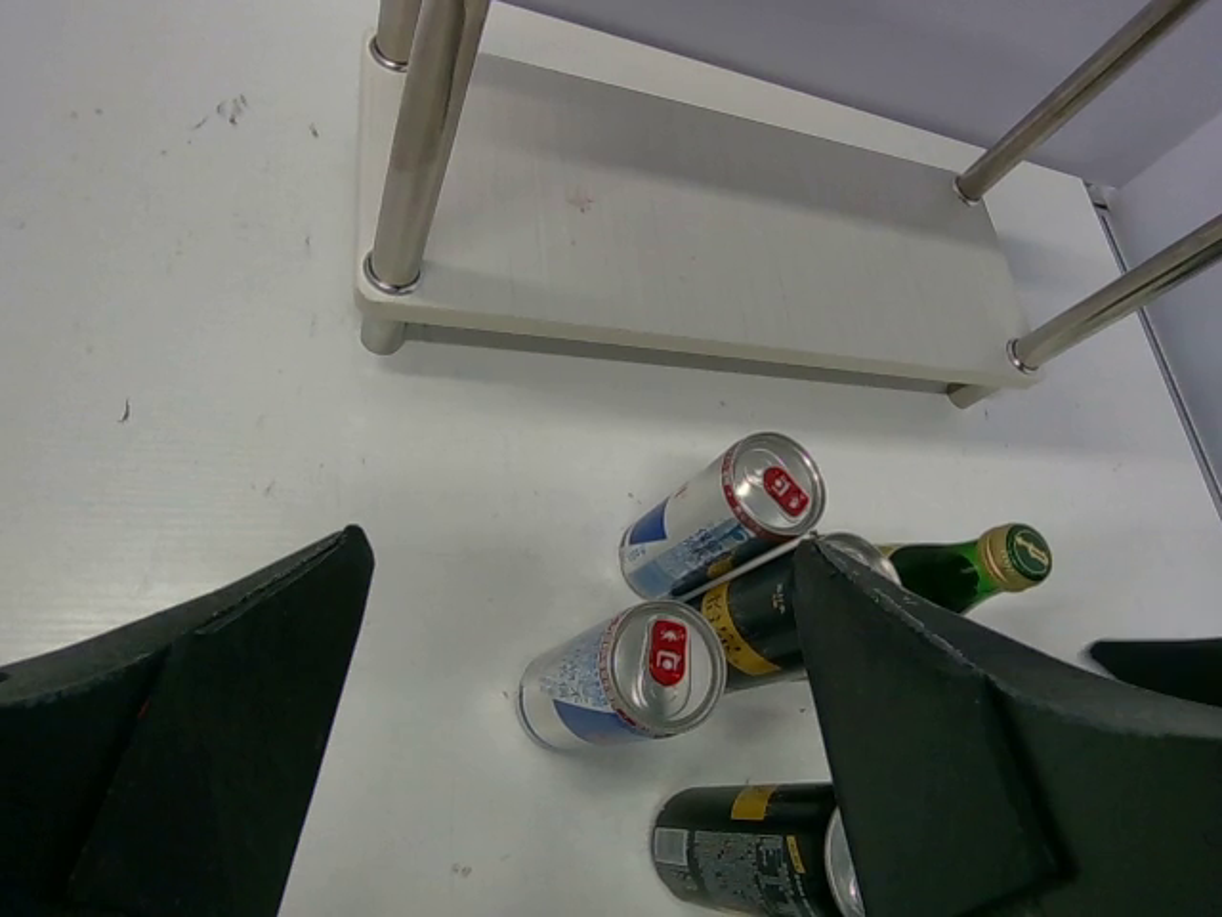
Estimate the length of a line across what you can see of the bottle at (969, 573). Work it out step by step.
Real size ~ 2.7 cm
Edge pixels: (964, 544), (975, 604)
Apparent size = sqrt((975 - 964)**2 + (604 - 544)**2) = 61 px
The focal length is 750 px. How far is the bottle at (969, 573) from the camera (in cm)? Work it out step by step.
Distance from the camera = focal length * real size / apparent size = 750 * 2.7 / 61 = 33.2 cm
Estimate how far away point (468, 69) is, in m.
0.281
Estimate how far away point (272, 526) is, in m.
0.382
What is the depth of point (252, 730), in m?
0.103
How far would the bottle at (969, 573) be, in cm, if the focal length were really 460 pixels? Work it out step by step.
Distance from the camera = focal length * real size / apparent size = 460 * 2.7 / 61 = 20.4 cm
